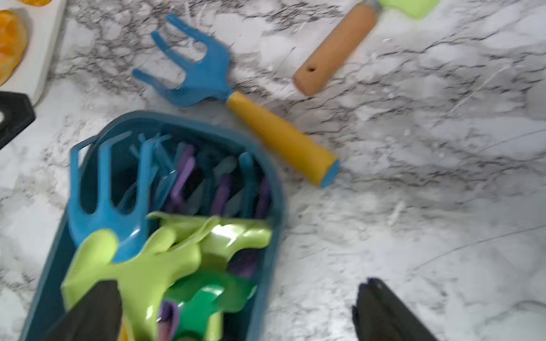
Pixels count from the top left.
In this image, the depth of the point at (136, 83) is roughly 335 mm.
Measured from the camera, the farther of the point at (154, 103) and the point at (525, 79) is the point at (154, 103).
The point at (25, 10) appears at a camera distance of 400 mm.
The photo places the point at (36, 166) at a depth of 352 mm.
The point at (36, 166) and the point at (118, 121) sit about 187 mm from each other.
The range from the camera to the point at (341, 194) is 264 mm.
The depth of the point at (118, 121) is 244 mm.
